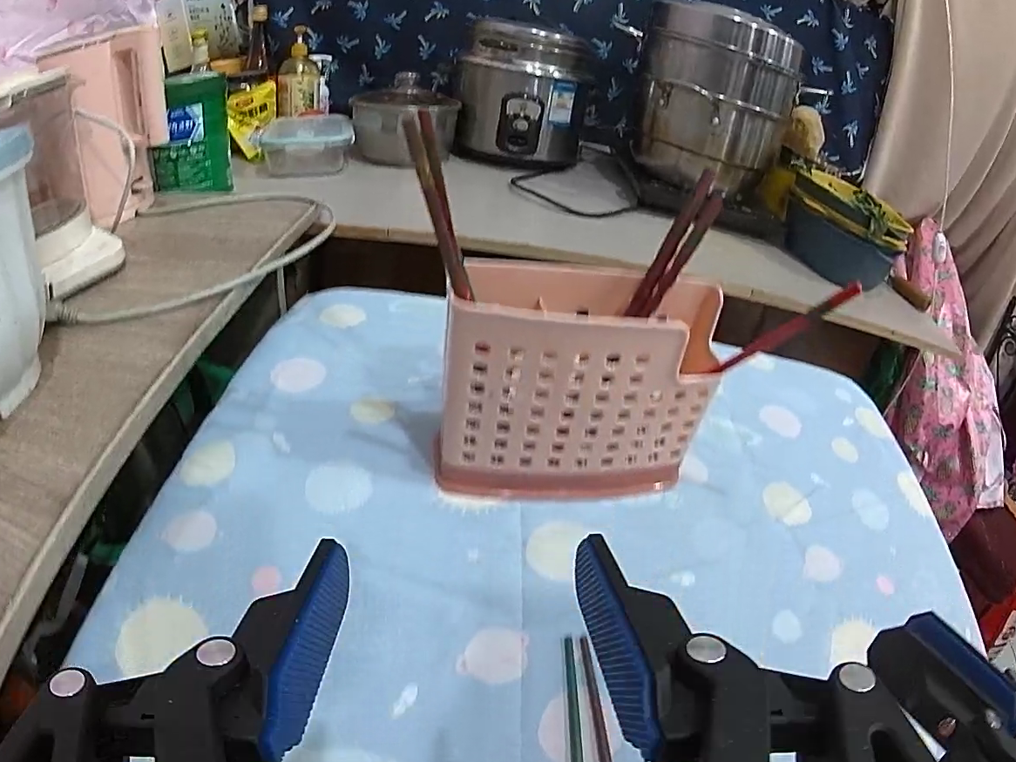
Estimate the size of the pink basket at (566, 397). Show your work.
True size ≈ 15.7 cm
Edges: (572, 495), (589, 267)
Size in pixels = √((589 − 572)² + (495 − 267)²) = 229 px
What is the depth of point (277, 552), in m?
0.317
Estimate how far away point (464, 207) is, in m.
0.696
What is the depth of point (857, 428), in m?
0.460
